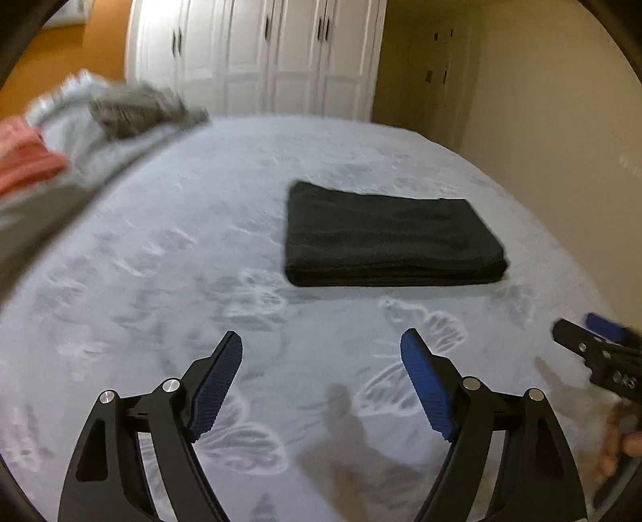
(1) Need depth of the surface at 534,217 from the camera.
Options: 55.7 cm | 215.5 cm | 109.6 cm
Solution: 55.7 cm
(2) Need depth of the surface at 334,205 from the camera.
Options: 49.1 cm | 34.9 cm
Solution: 34.9 cm
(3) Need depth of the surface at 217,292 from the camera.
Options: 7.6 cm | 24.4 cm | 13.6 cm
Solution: 24.4 cm
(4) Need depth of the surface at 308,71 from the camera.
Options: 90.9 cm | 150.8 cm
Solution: 150.8 cm
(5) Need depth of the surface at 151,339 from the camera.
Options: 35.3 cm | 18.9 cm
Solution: 18.9 cm
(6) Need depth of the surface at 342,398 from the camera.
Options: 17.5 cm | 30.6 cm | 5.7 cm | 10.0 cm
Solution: 17.5 cm
